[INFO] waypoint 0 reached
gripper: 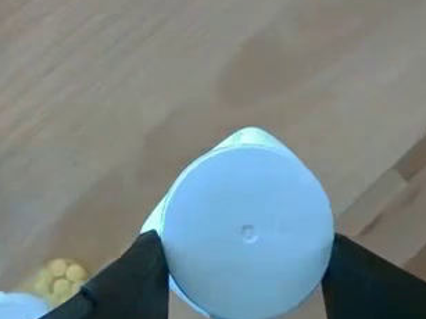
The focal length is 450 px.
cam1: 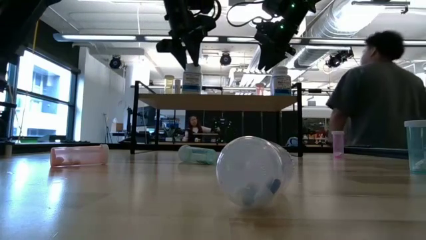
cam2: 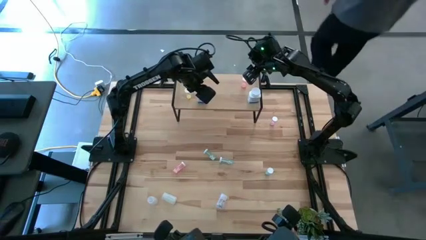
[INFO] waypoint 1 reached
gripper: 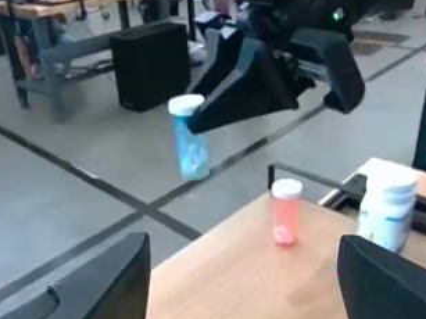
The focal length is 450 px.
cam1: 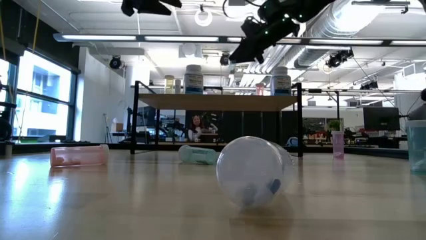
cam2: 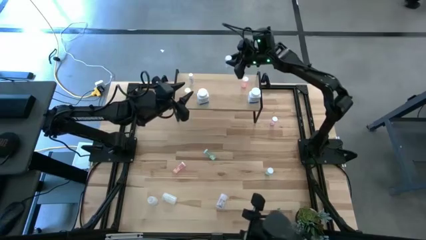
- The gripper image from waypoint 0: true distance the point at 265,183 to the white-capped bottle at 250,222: 9 millimeters
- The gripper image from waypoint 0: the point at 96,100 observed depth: 180 millimeters
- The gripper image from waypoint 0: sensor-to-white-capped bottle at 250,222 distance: 101 millimeters
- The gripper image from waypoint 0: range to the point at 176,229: 100 millimeters
